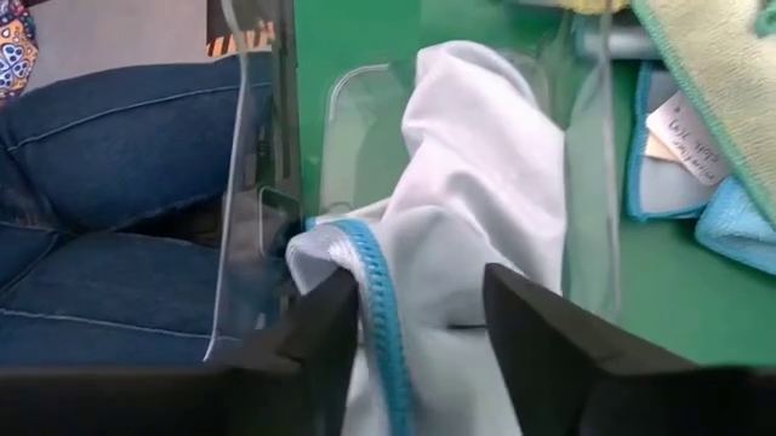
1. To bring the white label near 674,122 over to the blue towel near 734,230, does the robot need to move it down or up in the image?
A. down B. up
A
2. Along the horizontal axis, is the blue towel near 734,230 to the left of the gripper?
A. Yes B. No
B
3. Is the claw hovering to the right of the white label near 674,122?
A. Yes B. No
B
